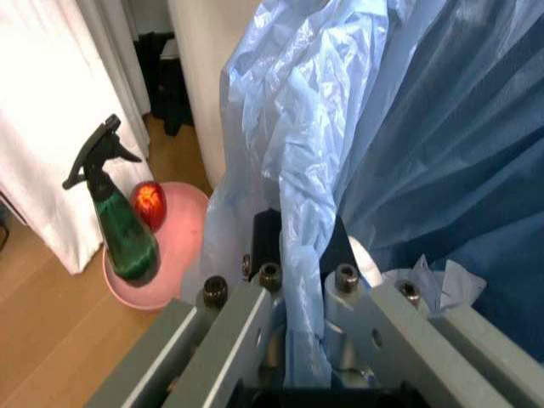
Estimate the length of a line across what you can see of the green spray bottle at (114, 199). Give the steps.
Actual span ≈ 21.7 cm
Edges: (85, 143), (154, 274)
Apparent span = √((154 − 85)² + (274 − 143)²) = 148 px
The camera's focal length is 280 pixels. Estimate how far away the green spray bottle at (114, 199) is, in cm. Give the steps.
Depth = focal length × actual span / apparent span = 280 × 21.7 / 148 = 41.1 cm
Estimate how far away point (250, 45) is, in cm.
13.0
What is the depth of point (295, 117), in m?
0.11
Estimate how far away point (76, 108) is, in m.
0.41
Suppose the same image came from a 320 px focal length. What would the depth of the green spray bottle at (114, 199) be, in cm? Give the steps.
Depth = focal length × actual span / apparent span = 320 × 21.7 / 148 = 46.9 cm
